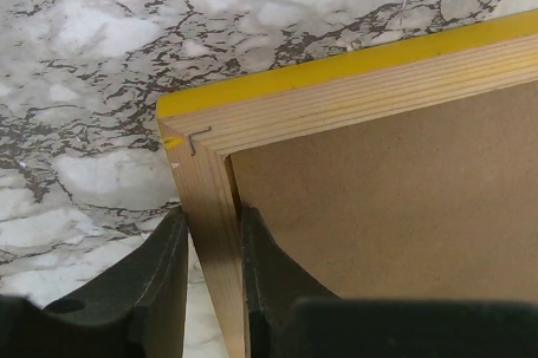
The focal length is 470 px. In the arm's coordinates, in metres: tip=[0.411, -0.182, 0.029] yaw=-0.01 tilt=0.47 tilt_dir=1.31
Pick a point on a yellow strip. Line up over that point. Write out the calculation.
Yellow strip: pixel (523, 24)
Going straight down, the gripper lands at: (215, 217)
Error right in the picture ≈ 0.093 m
Error up in the picture ≈ 0.060 m
Picture right, in the arm's axes = (cos(yaw), sin(yaw)) = (cos(-0.01), sin(-0.01)) = (1.000, -0.010)
Picture up, in the arm's axes = (-sin(yaw), cos(yaw)) = (0.010, 1.000)
Move = error right × picture right + error up × picture up = 0.093 × (1.000, -0.010) + 0.060 × (0.010, 1.000) = (0.094, 0.059) m
New position = tip + move = (0.411, -0.182) + (0.094, 0.059) = (0.505, -0.123) m
Length of the move = √(0.094² + 0.059²) = 0.111 m
Lined up to begin with (within 0.02 m)? 0.111 ≥ 0.02, so no
